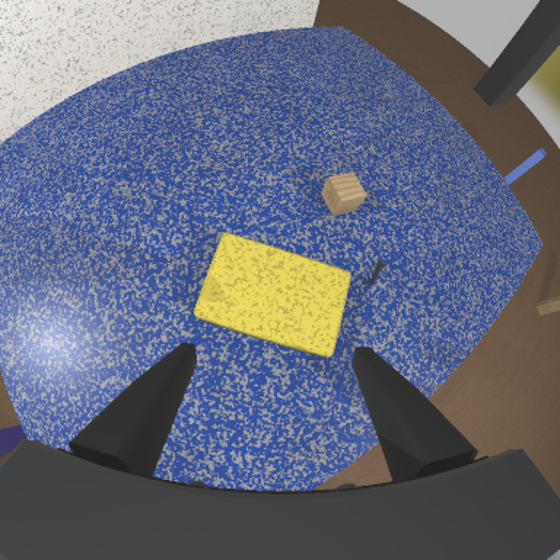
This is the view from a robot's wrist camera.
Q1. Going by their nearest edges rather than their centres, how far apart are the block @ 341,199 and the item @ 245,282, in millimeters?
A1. Around 58 millimetres.

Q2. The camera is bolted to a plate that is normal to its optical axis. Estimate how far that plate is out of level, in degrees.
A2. Around 18 deg.

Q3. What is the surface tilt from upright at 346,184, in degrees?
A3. Around 90 deg.

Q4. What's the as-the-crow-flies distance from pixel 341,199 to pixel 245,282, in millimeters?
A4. Around 109 millimetres.

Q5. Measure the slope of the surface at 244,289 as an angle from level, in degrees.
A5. Around 0 deg.

